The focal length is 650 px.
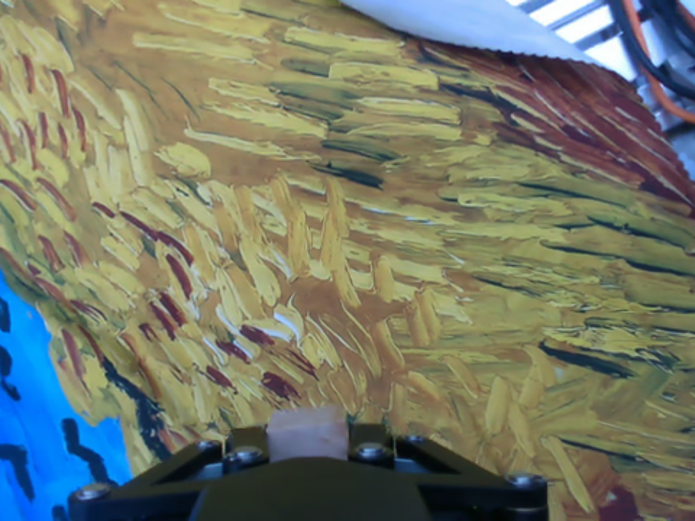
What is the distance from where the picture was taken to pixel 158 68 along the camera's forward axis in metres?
0.443

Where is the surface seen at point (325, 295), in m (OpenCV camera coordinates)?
(-0.015, 0.024, 0.448)

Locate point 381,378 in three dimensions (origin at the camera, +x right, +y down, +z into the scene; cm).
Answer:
(2.3, 8.1, 44.8)

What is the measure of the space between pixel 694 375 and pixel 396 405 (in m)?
0.199

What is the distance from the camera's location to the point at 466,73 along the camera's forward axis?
44.6cm

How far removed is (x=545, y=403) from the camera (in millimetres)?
448

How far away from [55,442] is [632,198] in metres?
0.426

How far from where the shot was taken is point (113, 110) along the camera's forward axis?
44.4 centimetres

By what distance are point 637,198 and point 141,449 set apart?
14.87 inches

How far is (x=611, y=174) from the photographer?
448mm

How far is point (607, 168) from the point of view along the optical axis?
0.448 meters

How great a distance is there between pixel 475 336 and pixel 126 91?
11.47 inches

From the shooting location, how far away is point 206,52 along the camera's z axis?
443mm

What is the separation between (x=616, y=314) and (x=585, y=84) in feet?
0.511

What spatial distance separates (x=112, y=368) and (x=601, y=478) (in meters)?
0.340

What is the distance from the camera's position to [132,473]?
449 mm

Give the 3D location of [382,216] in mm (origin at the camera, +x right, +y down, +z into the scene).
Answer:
(24, -30, 447)

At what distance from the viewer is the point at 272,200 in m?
0.446
